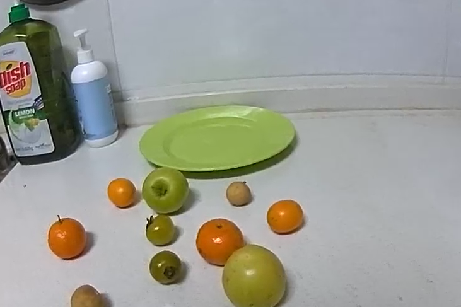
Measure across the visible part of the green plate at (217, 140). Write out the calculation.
True size ≈ 22.3 cm
Edges: (139, 146), (295, 131)
Size in the image = sqrt((295 - 139)^2 + (146 - 131)^2) = 157 px
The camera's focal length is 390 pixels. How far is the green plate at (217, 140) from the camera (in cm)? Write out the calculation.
Depth = focal length * true size / size in the image = 390 * 22.3 / 157 = 55.4 cm
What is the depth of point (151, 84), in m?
0.628
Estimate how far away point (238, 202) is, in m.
0.419
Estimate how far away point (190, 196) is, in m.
0.446
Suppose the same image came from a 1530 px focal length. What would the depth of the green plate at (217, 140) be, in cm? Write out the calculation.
Depth = focal length * true size / size in the image = 1530 * 22.3 / 157 = 217.3 cm
